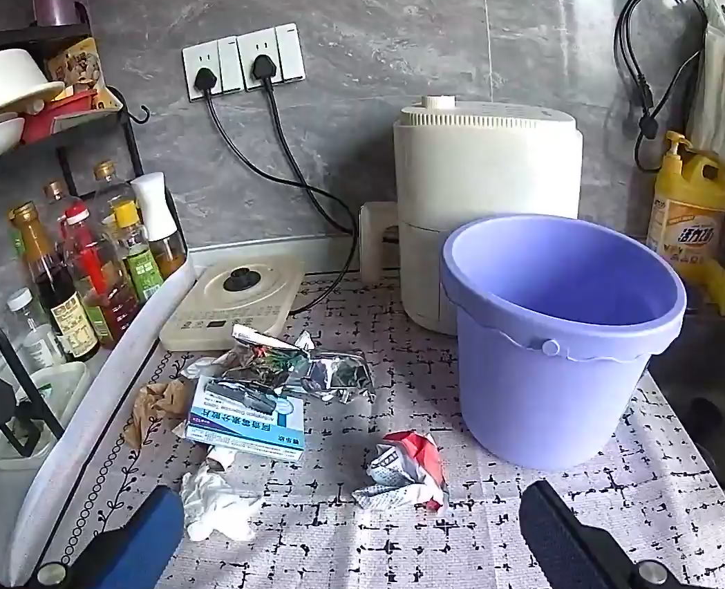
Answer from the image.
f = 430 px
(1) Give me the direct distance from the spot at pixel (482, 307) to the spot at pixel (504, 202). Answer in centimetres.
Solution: approximately 17.7 cm
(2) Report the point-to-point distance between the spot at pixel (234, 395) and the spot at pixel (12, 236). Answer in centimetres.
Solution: approximately 46.5 cm
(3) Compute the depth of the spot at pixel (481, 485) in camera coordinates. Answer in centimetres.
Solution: approximately 31.9 cm
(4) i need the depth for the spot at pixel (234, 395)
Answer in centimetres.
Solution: approximately 36.2 cm
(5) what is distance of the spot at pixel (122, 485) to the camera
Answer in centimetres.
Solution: approximately 34.1 cm
